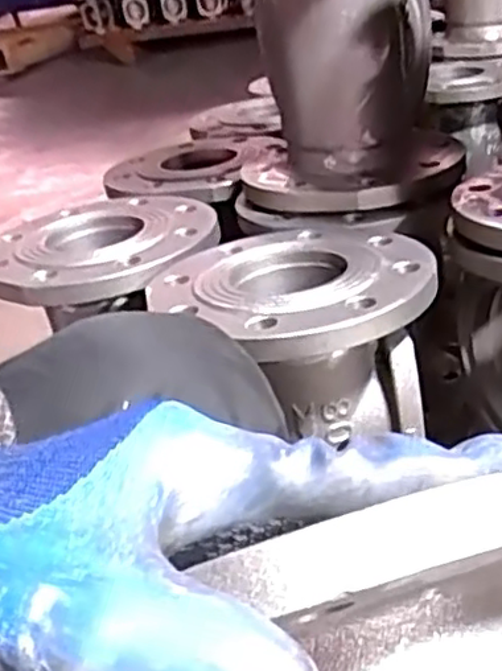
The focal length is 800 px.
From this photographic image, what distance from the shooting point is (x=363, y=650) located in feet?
0.634

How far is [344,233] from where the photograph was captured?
2.010 feet

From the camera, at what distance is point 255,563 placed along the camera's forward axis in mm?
165

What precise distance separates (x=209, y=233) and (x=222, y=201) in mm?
105

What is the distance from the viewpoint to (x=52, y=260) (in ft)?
2.160

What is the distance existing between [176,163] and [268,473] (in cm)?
70.7

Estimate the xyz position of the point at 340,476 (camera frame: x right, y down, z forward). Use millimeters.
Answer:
(22, 34, 192)

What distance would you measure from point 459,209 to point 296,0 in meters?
0.189

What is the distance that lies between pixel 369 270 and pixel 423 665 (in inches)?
14.20

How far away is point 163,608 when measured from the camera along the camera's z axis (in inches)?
6.07

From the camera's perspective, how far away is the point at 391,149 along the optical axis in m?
0.663

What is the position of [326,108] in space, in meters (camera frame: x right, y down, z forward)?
(0.062, -0.174, 0.645)

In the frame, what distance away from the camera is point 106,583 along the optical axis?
6.28 inches

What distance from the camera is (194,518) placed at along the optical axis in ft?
0.616

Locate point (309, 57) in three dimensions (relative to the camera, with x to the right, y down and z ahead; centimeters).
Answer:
(4.7, -20.5, 62.3)

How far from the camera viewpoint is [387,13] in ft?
1.996
